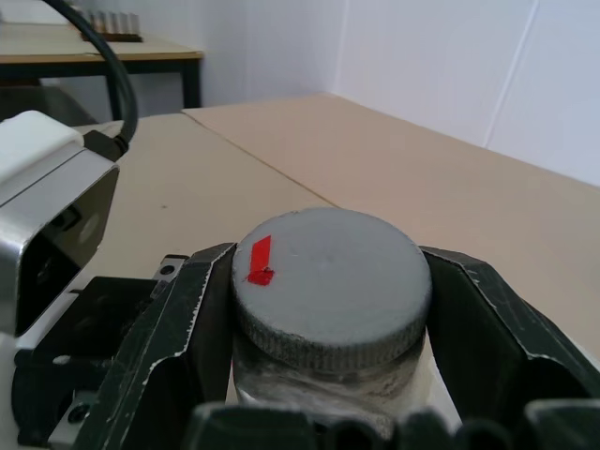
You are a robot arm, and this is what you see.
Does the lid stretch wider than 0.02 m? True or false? True.
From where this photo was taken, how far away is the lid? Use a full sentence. The distance from the camera to the lid comes out to 0.083 m.
